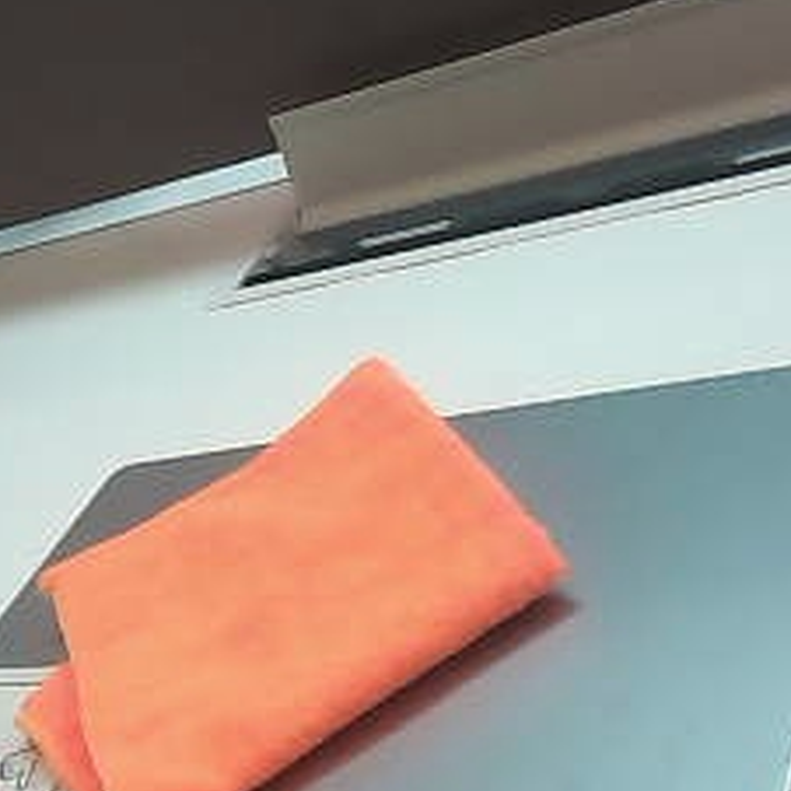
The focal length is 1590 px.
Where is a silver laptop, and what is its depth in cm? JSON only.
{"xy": [600, 785], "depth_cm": 40.7}
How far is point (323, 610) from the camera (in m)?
0.50
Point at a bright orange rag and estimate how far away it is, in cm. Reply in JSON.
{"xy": [281, 600], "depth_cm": 51.6}
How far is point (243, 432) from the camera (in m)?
0.71
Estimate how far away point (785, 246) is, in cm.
63.1
